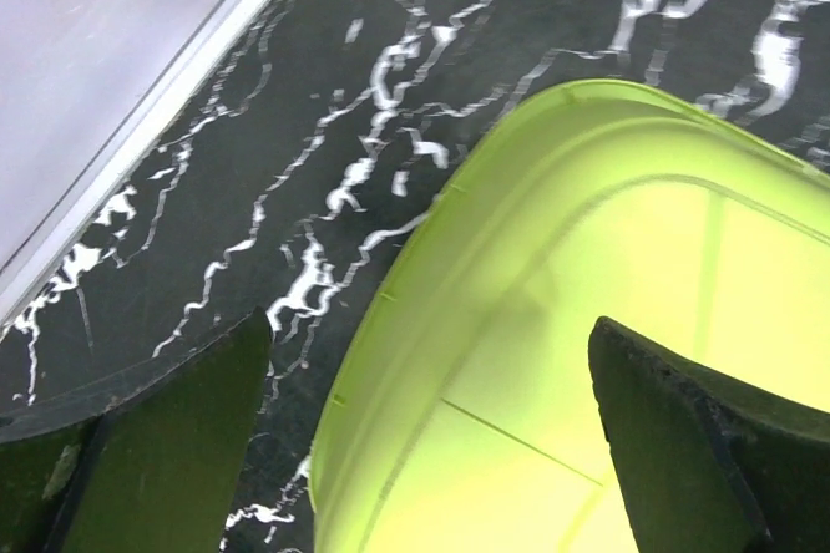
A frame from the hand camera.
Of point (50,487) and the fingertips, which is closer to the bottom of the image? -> Point (50,487) is closer to the bottom edge than the fingertips.
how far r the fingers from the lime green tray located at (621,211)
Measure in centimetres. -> 6.9 cm from the fingertips.
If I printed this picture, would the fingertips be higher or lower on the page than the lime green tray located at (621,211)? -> In the picture, the fingertips appear lower than the lime green tray located at (621,211).
